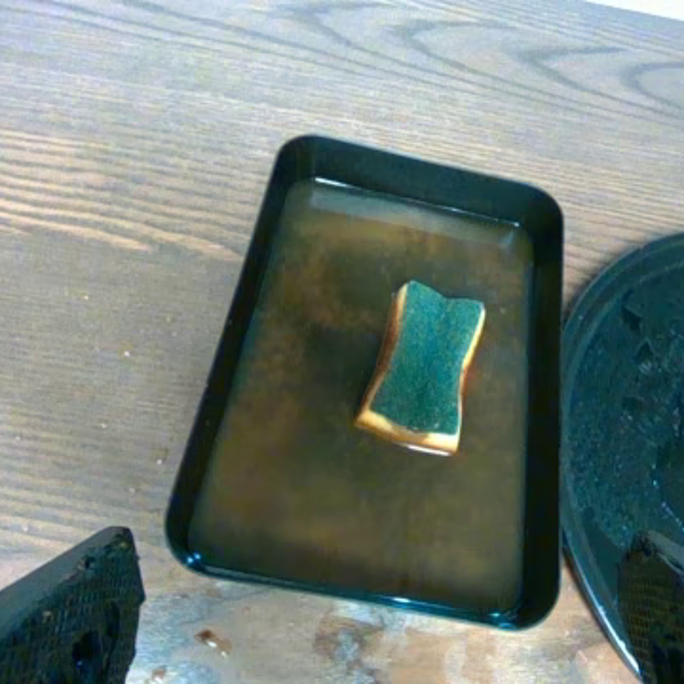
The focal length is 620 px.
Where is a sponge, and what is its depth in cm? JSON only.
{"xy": [434, 331], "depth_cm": 35.1}
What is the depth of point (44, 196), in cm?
38.5
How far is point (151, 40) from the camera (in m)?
0.462
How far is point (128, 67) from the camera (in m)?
0.446
